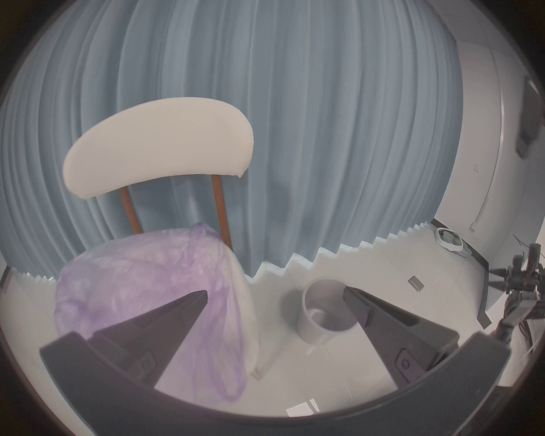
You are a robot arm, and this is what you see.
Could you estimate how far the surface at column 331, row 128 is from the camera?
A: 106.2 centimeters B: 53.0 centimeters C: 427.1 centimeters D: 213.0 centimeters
B
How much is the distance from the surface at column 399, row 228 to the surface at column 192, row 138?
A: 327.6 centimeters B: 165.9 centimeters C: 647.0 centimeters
B
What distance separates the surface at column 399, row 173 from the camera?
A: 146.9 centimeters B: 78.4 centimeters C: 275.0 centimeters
B
